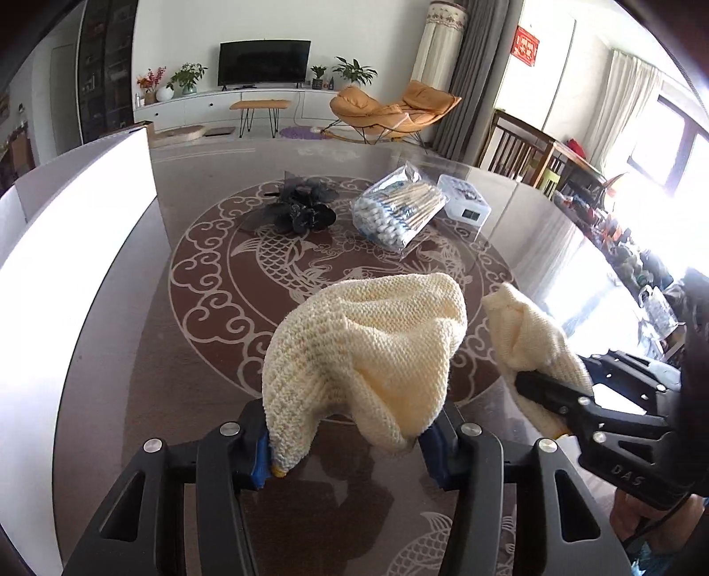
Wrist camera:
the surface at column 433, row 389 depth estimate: 7.8 cm.
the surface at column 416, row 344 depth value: 8.1 cm.
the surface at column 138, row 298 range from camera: 17.9 cm.
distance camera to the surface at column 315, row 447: 14.1 cm.
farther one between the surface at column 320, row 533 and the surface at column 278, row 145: The surface at column 278, row 145.
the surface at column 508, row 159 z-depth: 177.3 cm.
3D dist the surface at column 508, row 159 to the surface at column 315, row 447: 253.3 cm.
